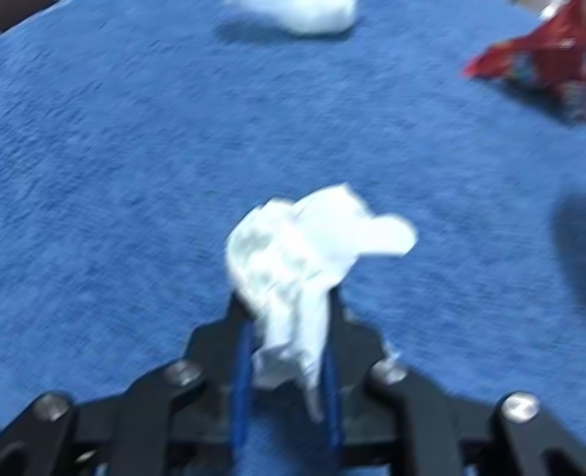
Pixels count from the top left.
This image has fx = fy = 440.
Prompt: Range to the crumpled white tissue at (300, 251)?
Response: Approximately 11.7 cm.

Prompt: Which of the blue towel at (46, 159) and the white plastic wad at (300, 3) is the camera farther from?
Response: The white plastic wad.

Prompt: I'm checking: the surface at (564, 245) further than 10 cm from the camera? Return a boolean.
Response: True

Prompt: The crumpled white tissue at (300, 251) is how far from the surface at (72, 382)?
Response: Approximately 8.3 cm.

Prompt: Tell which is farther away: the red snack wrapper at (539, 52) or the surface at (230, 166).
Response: The red snack wrapper at (539, 52).

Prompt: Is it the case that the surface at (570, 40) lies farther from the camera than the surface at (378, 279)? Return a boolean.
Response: True

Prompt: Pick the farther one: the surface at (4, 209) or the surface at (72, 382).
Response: The surface at (4, 209).

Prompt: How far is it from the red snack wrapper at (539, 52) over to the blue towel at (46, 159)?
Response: Approximately 29.3 cm.

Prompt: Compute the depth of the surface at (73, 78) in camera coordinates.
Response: Approximately 21.0 cm.

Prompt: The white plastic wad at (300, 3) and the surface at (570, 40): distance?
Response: Approximately 18.1 cm.

